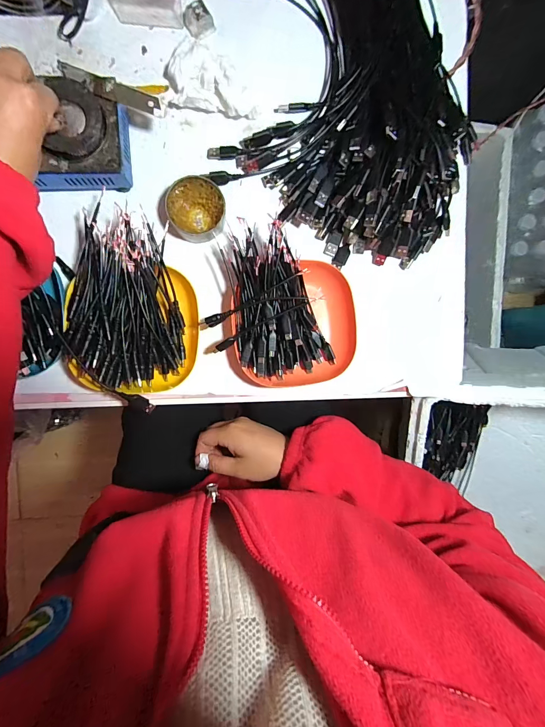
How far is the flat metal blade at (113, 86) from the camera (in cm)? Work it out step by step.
Opposite edges: (58, 69), (160, 109)
Physical size ~ 11.0 cm
Apparent size = sqrt((160 - 58)**2 + (109 - 69)**2) = 110 px
Focal length ~ 330 px
Distance = focal length * physical size / apparent size = 330 * 11.0 / 110 = 33.0 cm
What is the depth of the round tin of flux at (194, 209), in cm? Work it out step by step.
Opposite edges: (194, 175), (194, 243)
Physical size ~ 7.7 cm
Apparent size = 243 - 175 = 68 px
Distance = focal length * physical size / apparent size = 330 * 7.7 / 68 = 37.4 cm
